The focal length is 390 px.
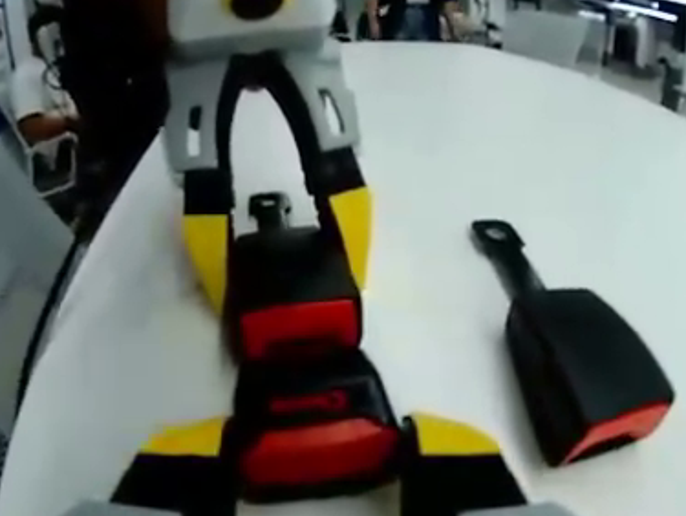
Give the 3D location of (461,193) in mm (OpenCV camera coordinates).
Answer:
(88, -47, 273)

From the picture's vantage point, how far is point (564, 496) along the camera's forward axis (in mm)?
98

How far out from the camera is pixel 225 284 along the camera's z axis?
160 millimetres

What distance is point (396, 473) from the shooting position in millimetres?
104

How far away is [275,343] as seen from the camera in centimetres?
13.0

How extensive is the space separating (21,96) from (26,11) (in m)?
0.813

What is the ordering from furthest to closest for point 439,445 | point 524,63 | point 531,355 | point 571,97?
point 524,63 → point 571,97 → point 531,355 → point 439,445

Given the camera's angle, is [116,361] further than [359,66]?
No

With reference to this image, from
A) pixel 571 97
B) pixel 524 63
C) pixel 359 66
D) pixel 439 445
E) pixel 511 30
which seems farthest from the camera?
pixel 511 30

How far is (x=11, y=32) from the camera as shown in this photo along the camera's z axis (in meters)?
1.154

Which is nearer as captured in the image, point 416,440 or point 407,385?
point 416,440

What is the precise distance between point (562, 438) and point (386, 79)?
662 millimetres

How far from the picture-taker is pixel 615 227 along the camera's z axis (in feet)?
0.772

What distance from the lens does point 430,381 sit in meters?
0.144

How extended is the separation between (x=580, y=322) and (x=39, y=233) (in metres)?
0.299

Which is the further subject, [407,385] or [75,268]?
[75,268]

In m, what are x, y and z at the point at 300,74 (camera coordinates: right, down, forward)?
(-0.019, -0.089, 0.171)

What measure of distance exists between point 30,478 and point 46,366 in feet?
0.200

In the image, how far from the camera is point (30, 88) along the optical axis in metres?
1.092

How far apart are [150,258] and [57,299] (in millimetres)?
64

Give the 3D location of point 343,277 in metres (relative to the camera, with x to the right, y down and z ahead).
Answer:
(0.000, 0.007, 0.148)

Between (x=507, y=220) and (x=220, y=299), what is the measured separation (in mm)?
187

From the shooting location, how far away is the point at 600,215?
0.250 meters
